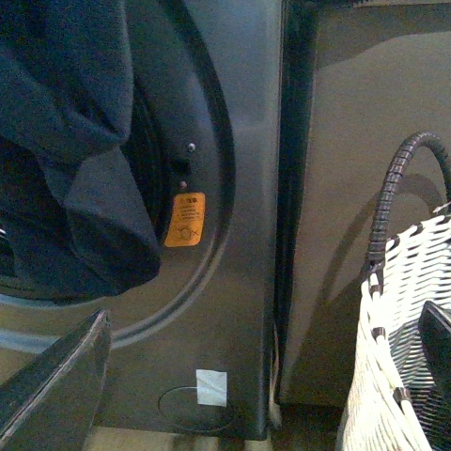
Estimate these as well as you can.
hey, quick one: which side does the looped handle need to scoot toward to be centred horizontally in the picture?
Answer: left
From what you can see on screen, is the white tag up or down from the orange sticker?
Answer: down
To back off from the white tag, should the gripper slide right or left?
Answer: right
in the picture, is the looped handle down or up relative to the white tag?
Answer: up
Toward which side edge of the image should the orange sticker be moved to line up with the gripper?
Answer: right
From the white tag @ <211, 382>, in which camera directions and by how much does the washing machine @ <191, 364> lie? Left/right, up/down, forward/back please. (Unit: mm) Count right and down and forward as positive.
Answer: -26, -32, -19
